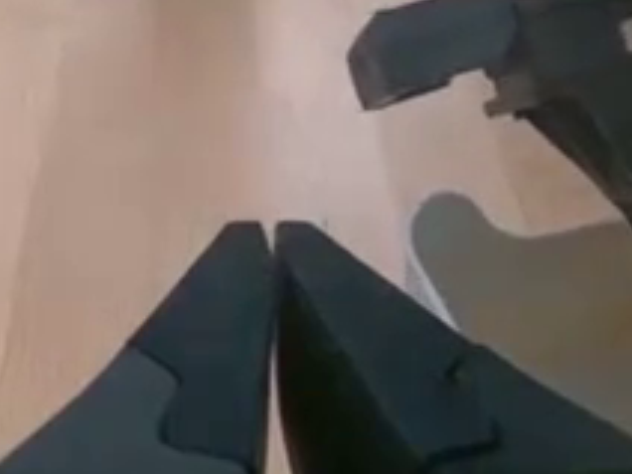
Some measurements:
[request] Determine whether point (58, 403) is positioned farther from the camera than the table at (126, 183).
[reply] no
[request] Estimate, in the real 3D scene, the distance from point (79, 248) to the table at (126, 183). Report lengths in mm. A rough figure will do. Spell it out.
[reply] forty millimetres
[request] Point (302, 245): more than 60 millimetres from the lens or not?
[reply] yes
[request] Taking point (365, 389) as the reference, how far behind it is point (505, 144) in depth? Report lengths in mm. A rough figure will do. Spell it out.
[reply] three hundred thirty-four millimetres
[request] If I drew a straight line from point (365, 389) to point (58, 403), how long would it be? Report lengths in mm. A rough figure will do. Spell it out.
[reply] two hundred forty-five millimetres
